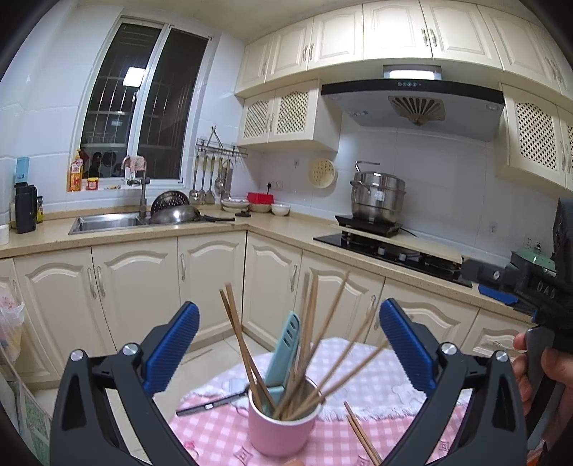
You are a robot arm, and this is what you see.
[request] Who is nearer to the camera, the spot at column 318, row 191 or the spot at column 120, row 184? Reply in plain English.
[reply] Of the spot at column 318, row 191 and the spot at column 120, row 184, the camera is closer to the spot at column 120, row 184.
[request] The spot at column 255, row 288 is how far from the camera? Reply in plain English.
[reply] The spot at column 255, row 288 sits 1.28 meters from the camera.
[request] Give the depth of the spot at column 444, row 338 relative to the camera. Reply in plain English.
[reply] Along the camera's viewing axis, the spot at column 444, row 338 is 0.62 meters out.
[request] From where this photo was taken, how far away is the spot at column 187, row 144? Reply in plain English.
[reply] From the lens, the spot at column 187, row 144 is about 1.43 meters away.
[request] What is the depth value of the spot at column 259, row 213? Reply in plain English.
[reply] Relative to the camera, the spot at column 259, row 213 sits at a depth of 1.73 meters.
